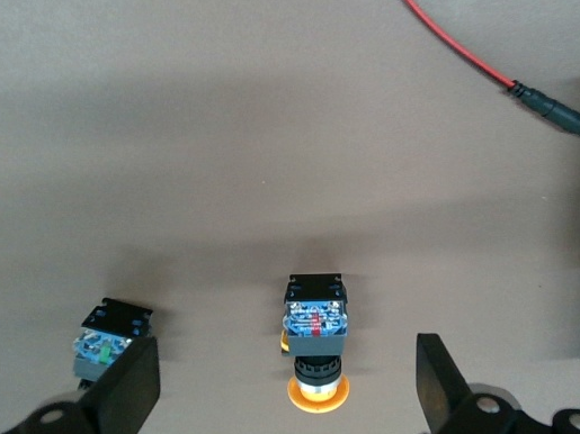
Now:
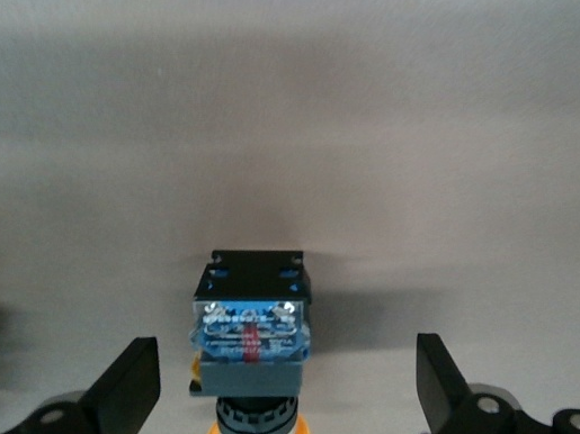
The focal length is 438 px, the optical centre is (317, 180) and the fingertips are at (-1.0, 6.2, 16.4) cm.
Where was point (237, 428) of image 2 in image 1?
[307, 375]
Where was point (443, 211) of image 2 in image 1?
[420, 248]
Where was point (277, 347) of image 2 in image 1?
[330, 326]
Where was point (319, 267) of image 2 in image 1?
[350, 282]
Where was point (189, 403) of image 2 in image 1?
[273, 369]
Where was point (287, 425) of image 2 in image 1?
[336, 373]
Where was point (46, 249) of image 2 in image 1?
[197, 276]
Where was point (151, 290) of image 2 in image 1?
[254, 298]
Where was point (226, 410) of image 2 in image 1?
[301, 365]
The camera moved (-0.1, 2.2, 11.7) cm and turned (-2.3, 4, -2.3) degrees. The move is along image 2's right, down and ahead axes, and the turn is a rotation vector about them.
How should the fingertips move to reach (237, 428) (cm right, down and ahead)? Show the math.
Same point in image 1: (307, 375)
Lens distortion: small
Corrected for the turn = (307, 375) rotated by (2.3, -4, 2.3) degrees = (269, 354)
Disparity in y = 354 − 428 = -74 px
Pixels from centre = 354 − 180 = 174 px
Depth = (focal length × move down − pixels from centre × move ahead) / disparity = (438 × 2.2 − 174 × 11.7) / (-74) = (963.6 − 2035.8) / (-74) = -1072.2 / (-74) = 14.5 cm
Right of the camera = (x − centre x) × depth / focal length = (237 − 317) × 14.5 / 438 = -2.6 cm
Down from the camera = (y − centre y) × depth / focal length = (428 − 180) × 14.5 / 438 = 8.2 cm
From the fingertips = (right, down, depth) − fingertips = (-2.6, 8.2, 14.5) − (-1.0, 6.2, 16.4) = (-1.6, 2.0, -1.9) cm
Between the fingers? no
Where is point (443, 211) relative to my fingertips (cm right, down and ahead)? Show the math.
Same point in image 1: (420, 248)
Lens distortion: small
Corrected for the turn = (420, 248) rotated by (2.3, -4, 2.3) degrees = (385, 233)
Disparity in x = 385 − 443 = -58 px
Pixels from centre = 385 − 317 = 68 px
Depth = (focal length × move right − pixels from centre × move ahead) / disparity = (438 × (-0.1) − 68 × 11.7) / (-58) = (-43.8 − 795.6) / (-58) = -839.4 / (-58) = 14.5 cm
Right of the camera = (x − centre x) × depth / focal length = (443 − 317) × 14.5 / 438 = 4.2 cm
Down from the camera = (y − centre y) × depth / focal length = (211 − 180) × 14.5 / 438 = 1.0 cm
From the fingertips = (right, down, depth) − fingertips = (4.2, 1.0, 14.5) − (-1.0, 6.2, 16.4) = (5.2, -5.2, -1.9) cm
Between the fingers? no
